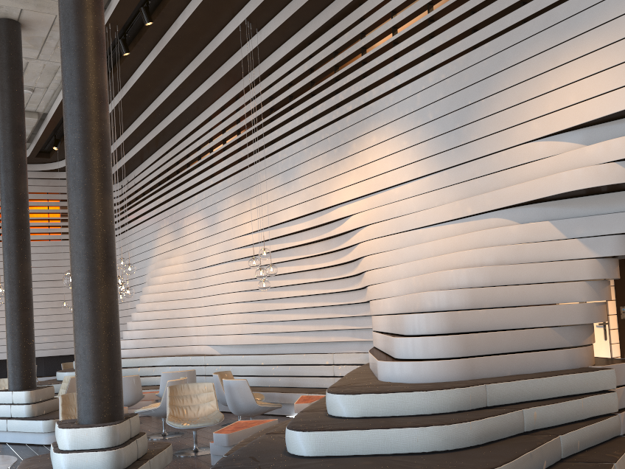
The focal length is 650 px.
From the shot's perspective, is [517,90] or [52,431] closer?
[517,90]

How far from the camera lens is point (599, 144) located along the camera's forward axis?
5278mm

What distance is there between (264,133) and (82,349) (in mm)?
5659

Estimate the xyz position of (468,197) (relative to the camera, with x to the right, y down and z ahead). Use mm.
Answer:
(1504, -346, 6363)

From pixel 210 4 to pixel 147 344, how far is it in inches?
260

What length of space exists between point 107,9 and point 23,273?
399 centimetres

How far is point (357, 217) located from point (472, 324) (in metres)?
3.12

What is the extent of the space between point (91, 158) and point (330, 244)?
4.12 m

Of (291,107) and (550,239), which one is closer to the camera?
(550,239)

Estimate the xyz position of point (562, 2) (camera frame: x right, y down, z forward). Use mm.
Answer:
(2106, -1942, 5709)

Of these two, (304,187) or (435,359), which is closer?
(435,359)

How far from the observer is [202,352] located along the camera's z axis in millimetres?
12066

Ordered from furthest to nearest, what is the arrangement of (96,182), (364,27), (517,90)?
1. (364,27)
2. (517,90)
3. (96,182)

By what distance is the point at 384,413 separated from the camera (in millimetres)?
4403

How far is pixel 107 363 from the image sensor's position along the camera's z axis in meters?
5.20

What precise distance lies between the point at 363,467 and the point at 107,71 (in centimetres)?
993

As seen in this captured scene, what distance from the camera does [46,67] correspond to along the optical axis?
11.6 meters

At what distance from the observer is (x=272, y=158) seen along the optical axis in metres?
9.83

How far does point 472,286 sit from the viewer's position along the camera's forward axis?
5.54 metres

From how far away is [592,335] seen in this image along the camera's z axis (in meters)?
5.57

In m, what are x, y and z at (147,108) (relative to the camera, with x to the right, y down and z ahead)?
(-3.25, -2.47, 12.92)

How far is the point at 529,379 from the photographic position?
476 cm

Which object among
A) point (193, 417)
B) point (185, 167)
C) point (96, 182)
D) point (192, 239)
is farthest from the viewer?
point (185, 167)
